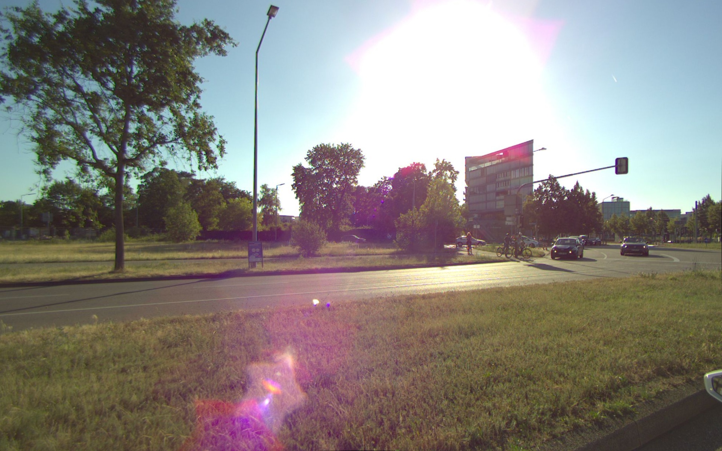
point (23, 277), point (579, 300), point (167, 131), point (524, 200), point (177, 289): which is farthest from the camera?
point (524, 200)

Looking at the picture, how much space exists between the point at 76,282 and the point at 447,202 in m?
31.6

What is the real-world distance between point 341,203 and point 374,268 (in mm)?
61894

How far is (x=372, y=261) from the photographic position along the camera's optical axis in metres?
18.3

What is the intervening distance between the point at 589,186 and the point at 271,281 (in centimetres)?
8279

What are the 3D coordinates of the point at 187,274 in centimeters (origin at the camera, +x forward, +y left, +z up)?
(1386, 660, -167)

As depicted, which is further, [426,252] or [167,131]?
[426,252]

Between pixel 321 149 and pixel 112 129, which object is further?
pixel 321 149

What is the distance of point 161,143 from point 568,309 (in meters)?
15.1

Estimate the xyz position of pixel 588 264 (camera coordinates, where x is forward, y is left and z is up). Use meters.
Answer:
(17.78, -10.80, -1.69)

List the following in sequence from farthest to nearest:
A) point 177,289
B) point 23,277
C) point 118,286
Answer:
point 23,277 → point 118,286 → point 177,289

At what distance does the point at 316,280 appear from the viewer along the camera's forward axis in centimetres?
1213

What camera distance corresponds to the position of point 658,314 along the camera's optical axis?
18.5 ft

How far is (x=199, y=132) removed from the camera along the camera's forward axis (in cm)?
1401

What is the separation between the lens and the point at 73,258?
61.0 ft

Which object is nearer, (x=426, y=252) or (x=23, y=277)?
(x=23, y=277)

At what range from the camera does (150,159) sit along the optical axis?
16823mm

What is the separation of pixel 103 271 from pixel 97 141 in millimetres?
5593

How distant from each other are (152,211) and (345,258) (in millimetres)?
70441

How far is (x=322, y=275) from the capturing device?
13515 millimetres

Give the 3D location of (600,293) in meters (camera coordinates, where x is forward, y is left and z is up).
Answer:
(7.65, -4.89, -1.29)

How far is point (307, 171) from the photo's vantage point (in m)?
74.6

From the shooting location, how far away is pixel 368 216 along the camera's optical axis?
71.3 metres
